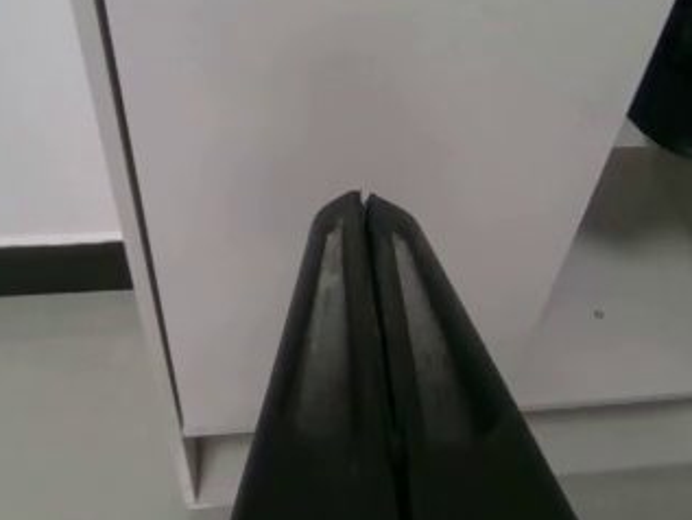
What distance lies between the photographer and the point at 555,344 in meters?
0.562

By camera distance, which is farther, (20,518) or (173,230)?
(20,518)

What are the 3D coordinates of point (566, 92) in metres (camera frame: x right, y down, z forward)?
(0.095, -0.073, 0.315)

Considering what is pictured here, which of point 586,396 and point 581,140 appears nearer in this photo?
point 581,140

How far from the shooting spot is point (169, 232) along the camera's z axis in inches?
13.19

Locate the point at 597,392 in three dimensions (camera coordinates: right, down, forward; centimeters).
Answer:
(18.4, 9.8, 53.9)

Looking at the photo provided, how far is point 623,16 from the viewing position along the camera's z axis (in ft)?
0.955

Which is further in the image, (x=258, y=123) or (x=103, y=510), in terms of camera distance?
(x=103, y=510)

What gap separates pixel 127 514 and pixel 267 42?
0.442m

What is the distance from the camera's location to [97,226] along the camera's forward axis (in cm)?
64.3

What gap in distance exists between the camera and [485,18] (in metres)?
0.282

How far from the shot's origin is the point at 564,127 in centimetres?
32.9

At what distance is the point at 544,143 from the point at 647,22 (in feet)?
0.216

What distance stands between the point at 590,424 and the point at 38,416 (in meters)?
0.491

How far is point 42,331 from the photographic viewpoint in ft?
2.162

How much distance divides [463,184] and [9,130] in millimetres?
402

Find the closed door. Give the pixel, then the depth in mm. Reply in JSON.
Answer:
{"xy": [372, 44], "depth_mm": 282}

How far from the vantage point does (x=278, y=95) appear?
0.291 m
